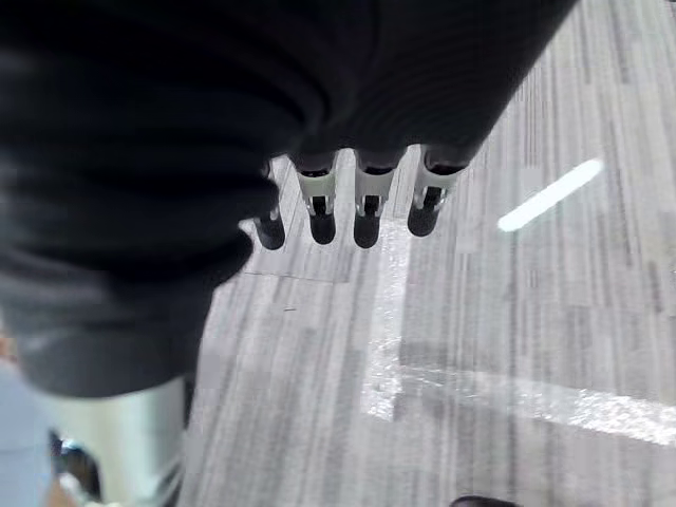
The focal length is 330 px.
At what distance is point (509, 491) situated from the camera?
0.46 metres

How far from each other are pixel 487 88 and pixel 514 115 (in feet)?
2.31

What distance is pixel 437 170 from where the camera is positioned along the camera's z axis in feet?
0.46

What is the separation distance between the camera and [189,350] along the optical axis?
0.314ft

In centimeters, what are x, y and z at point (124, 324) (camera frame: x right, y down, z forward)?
(-3.7, 1.0, 6.3)

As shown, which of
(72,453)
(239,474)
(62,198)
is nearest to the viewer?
(62,198)

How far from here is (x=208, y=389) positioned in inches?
24.87

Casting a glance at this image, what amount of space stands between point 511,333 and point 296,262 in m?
0.39

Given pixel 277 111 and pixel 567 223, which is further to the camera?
pixel 567 223

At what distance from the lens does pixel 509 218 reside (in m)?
0.58

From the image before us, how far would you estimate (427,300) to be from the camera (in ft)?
1.87

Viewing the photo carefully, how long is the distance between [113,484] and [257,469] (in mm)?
499

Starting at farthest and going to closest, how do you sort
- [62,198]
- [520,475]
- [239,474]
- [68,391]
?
[239,474] > [520,475] > [68,391] > [62,198]

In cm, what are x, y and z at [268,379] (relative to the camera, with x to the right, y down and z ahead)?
(-9.4, 19.9, 60.3)

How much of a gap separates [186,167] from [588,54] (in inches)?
35.06

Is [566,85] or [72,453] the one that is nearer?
[72,453]

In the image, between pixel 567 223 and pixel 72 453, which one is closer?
pixel 72 453

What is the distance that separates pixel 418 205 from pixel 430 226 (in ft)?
0.08

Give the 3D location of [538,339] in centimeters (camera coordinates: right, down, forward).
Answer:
(32.9, 10.6, 50.6)

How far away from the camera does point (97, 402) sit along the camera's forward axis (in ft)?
0.30

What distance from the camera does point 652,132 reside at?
1.828 feet

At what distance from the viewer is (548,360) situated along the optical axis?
0.49 meters

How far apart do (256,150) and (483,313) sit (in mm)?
554
